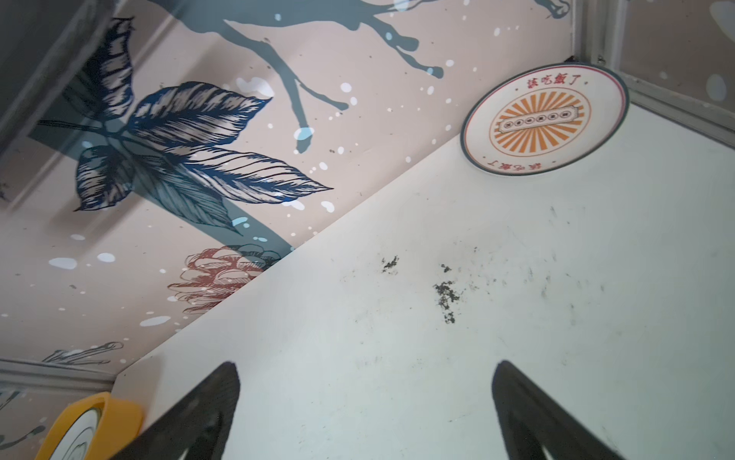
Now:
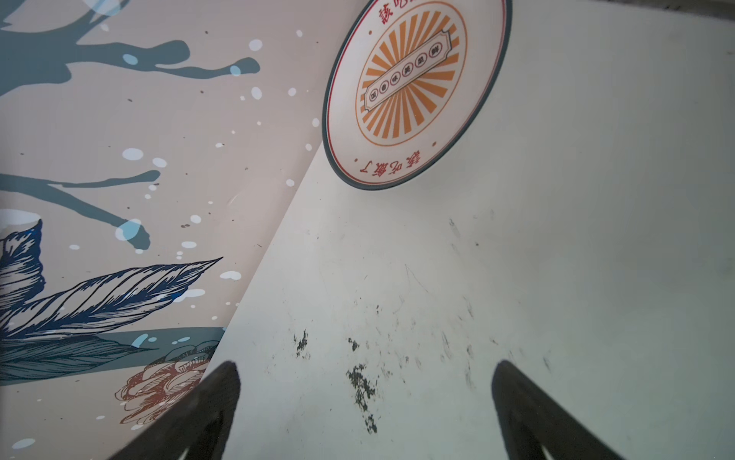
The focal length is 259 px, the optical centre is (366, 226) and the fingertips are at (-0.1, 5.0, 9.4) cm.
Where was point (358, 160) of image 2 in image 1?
[486, 157]
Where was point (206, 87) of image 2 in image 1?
[409, 72]
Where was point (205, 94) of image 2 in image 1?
[405, 76]
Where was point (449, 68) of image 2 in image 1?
[573, 126]
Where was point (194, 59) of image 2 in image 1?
[416, 53]
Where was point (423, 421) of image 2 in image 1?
[500, 317]
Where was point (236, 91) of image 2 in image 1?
[421, 83]
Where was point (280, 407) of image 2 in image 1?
[353, 305]
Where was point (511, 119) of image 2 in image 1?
[611, 164]
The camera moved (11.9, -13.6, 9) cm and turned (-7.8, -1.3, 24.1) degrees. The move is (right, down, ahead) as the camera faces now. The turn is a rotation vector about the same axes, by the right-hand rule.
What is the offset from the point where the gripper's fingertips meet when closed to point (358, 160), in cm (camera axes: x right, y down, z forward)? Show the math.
In image 1: (486, 157)
Lens distortion: small
Corrected for the turn = (486, 157) rotated by (7.8, 1.3, -24.1) degrees = (451, 69)
Shift in x = 451 - 358 = 93 px
Pixels from centre = 451 - 366 = 85 px
Depth = (focal length * move right - pixels from centre * move ahead) / shift = (259 * 11.9 - 85 * 9) / 93 = (3082.1 - 765) / 93 = 2317.1 / 93 = 24.9 cm
Right of the camera ≈ -0.7 cm
Down from the camera ≈ -5.9 cm
Offset = (right, down, depth) - fingertips = (-0.7, -5.9, 24.9) - (-0.1, 5.0, 9.4) = (-0.6, -10.9, 15.5) cm
If I closed now, would that point be between the fingertips? no
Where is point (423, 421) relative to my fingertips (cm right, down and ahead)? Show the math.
In image 1: (500, 317)
Lens distortion: small
Corrected for the turn = (500, 317) rotated by (7.8, 1.3, -24.1) degrees = (522, 219)
Shift in y = 219 - 421 = -202 px
Pixels from centre = 219 - 226 = -7 px
Depth = (focal length * move down - pixels from centre * move ahead) / shift = (259 * (-13.6) - (-7) * 9) / (-202) = (-3522.4 - (-63)) / (-202) = -3459.4 / (-202) = 17.1 cm
Right of the camera ≈ 3.8 cm
Down from the camera ≈ 12.1 cm
Offset = (right, down, depth) - fingertips = (3.8, 12.1, 17.1) - (-0.1, 5.0, 9.4) = (3.9, 7.1, 7.7) cm
If I closed now, would that point be between the fingertips? no
